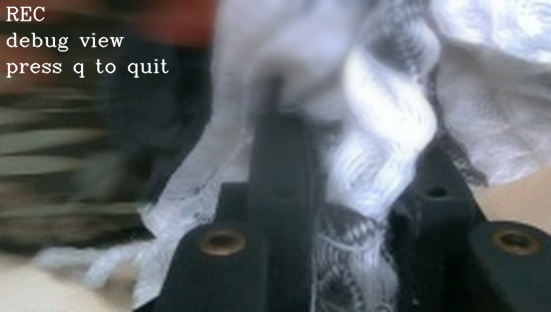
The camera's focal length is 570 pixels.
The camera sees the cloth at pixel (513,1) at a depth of 2.9 in.
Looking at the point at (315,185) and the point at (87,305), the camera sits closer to the point at (315,185).
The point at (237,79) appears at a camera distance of 3.7 in.
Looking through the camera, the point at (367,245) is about 3.2 in away.
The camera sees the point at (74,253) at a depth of 5.4 in.
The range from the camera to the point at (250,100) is 3.8 in.
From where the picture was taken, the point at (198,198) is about 4.6 in away.
